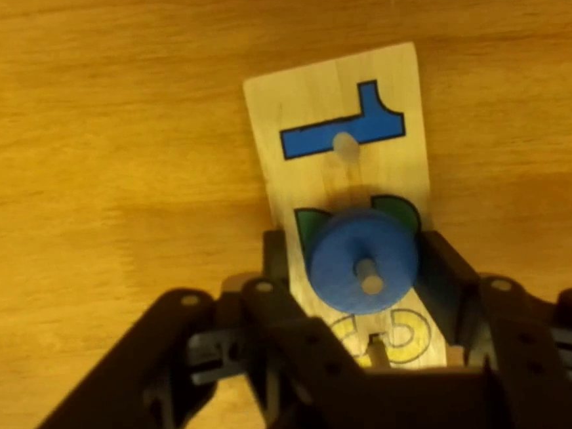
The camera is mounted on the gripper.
Find a pale board. Give the pixel, then the depth in cm. 302,96, 15.5 centimeters
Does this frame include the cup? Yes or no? no
Give the pixel coordinates of the table. 47,168
